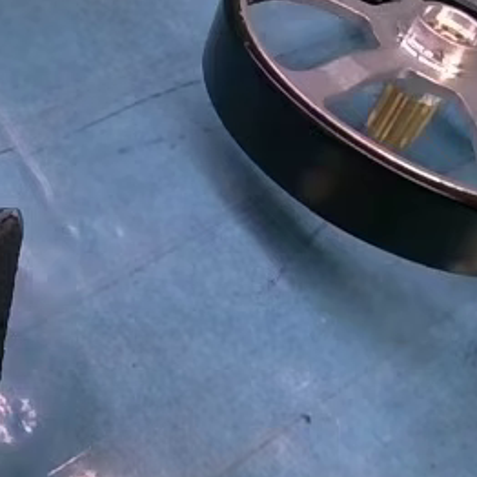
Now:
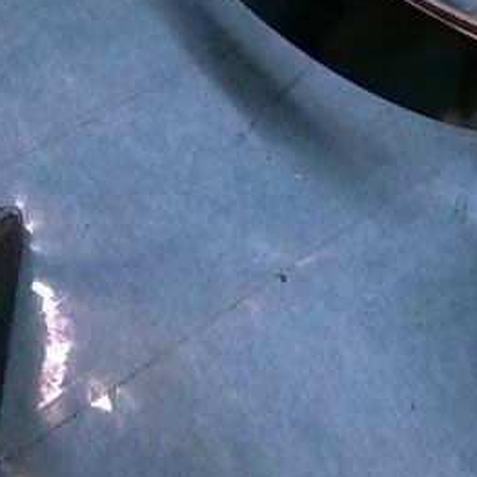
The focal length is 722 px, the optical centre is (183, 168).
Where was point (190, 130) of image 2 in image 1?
[226, 276]
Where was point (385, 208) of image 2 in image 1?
[402, 351]
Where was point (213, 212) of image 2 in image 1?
[246, 355]
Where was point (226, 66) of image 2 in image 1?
[260, 214]
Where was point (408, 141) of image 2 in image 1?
[425, 284]
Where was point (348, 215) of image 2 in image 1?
[368, 358]
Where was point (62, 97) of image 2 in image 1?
[114, 246]
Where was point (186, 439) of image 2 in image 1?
out of view
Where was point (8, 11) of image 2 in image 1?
[68, 165]
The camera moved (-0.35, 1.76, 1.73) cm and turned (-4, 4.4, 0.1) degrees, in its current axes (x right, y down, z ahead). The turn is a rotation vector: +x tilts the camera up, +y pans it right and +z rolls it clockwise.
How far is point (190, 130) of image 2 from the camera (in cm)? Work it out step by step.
Same point in image 1: (226, 276)
Lens distortion: small
Corrected for the turn = (226, 276) rotated by (4, -4.4, -0.1) degrees = (171, 225)
Shift in y = 225 − 130 = 95 px
Pixels from centre = 225 − 168 = 57 px
Depth = (focal length × move down − pixels from centre × move ahead) ÷ shift = (722 × 1.76 − 57 × 1.73) ÷ 95 = (1270.72 − 98.61) ÷ 95 = 1172.11 ÷ 95 = 12.3 cm
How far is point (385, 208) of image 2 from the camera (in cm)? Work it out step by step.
Same point in image 1: (402, 351)
Lens distortion: small
Corrected for the turn = (402, 351) rotated by (4, -4.4, -0.1) degrees = (340, 295)
Shift in y = 295 − 208 = 87 px
Pixels from centre = 295 − 168 = 127 px
Depth = (focal length × move down − pixels from centre × move ahead) ÷ shift = (722 × 1.76 − 127 × 1.73) ÷ 87 = (1270.72 − 219.71) ÷ 87 = 1051.01 ÷ 87 = 12.1 cm
